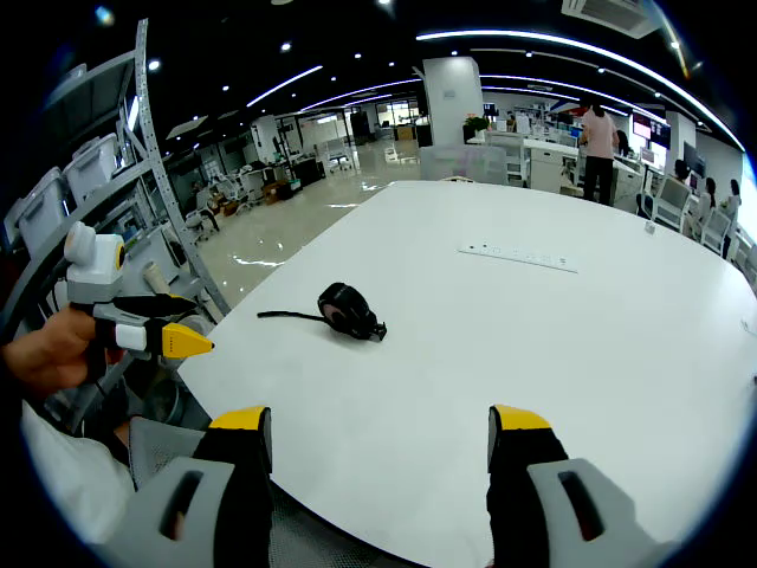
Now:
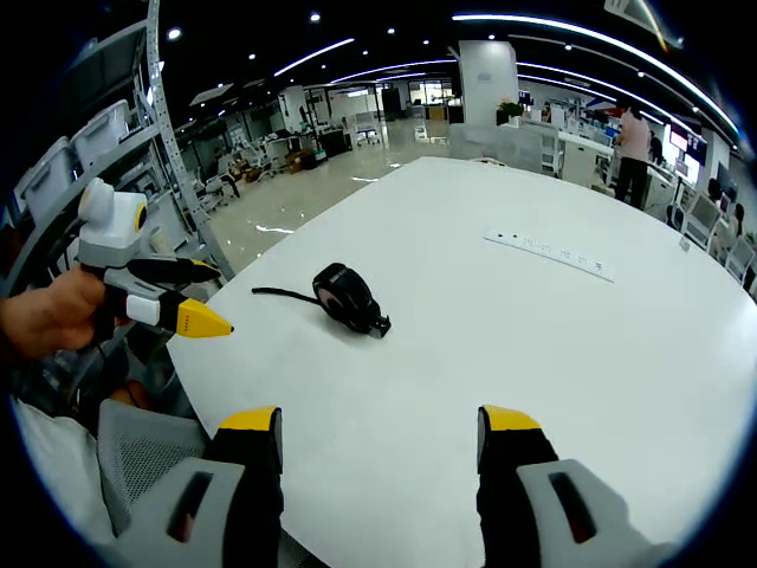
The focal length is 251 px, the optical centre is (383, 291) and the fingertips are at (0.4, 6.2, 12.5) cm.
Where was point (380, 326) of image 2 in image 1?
[378, 331]
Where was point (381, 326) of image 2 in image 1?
[379, 331]
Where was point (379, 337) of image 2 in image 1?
[378, 341]
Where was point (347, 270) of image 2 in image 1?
[347, 287]
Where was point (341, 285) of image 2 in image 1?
[343, 300]
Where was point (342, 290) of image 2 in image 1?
[345, 304]
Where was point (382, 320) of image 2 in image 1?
[379, 326]
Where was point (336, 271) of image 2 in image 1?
[338, 289]
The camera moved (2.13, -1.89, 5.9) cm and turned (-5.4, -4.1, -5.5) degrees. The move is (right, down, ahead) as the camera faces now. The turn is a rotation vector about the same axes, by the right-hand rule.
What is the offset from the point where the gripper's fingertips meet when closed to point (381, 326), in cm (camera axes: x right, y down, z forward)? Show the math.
Match in image 1: (379, 331)
Lens distortion: too large to triangulate
Estimated depth ≈ 33.1 cm
Right of the camera = (x − centre x) × depth / focal length = (381 − 383) × 33.1 / 251 = -0.3 cm
Down from the camera = (y − centre y) × depth / focal length = (326 − 291) × 33.1 / 251 = 4.6 cm
From the fingertips = (right, down, depth) − fingertips = (-0.3, 4.6, 33.1) − (0.4, 6.2, 12.5) = (-0.7, -1.6, 20.6) cm
Would the fingertips close on that exact spot? no
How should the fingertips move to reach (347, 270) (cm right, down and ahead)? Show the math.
Match in image 1: (347, 287)
Lens distortion: small
With the camera's turn undone = (347, 287) rotated by (5.4, 4.1, 5.5) degrees = (367, 261)
Parallax in x = 367 − 347 = 20 px
Pixels from centre = 367 − 383 = -16 px
Depth = (focal length × move right − pixels from centre × move ahead) / parallax = (251 × 2.13 − (-16) × 5.9) / 20 = (534.63 − (-94.4)) / 20 = 629.03 / 20 = 31.5 cm
Right of the camera = (x − centre x) × depth / focal length = (347 − 383) × 31.5 / 251 = -4.5 cm
Down from the camera = (y − centre y) × depth / focal length = (270 − 291) × 31.5 / 251 = -2.6 cm
From the fingertips = (right, down, depth) − fingertips = (-4.5, -2.6, 31.5) − (0.4, 6.2, 12.5) = (-4.9, -8.8, 19.0) cm
Would the fingertips close on that exact spot? no
